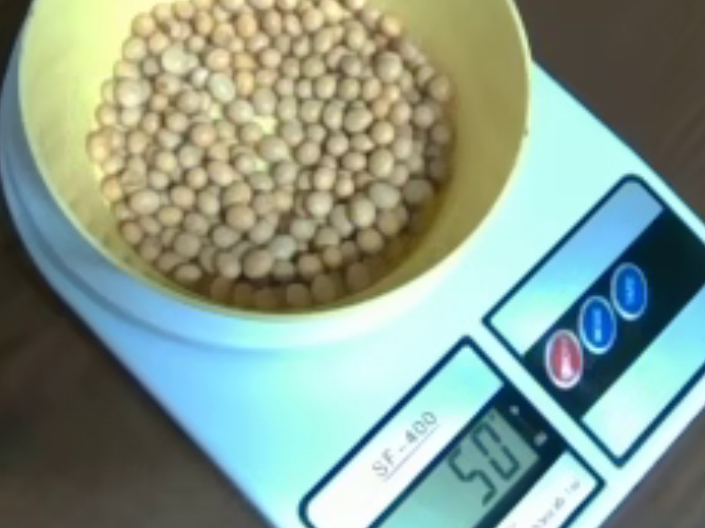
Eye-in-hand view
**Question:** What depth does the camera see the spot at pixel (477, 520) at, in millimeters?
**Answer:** ~272 mm

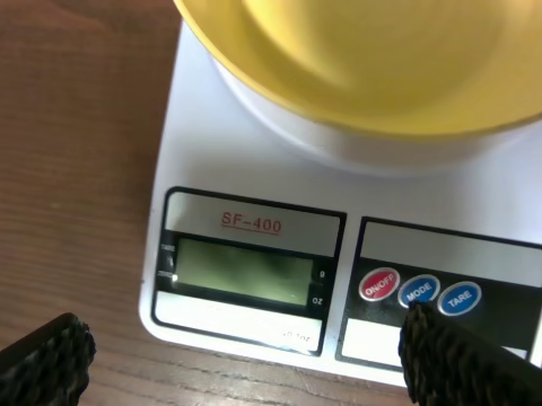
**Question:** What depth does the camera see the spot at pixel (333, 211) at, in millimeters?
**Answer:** ~136 mm

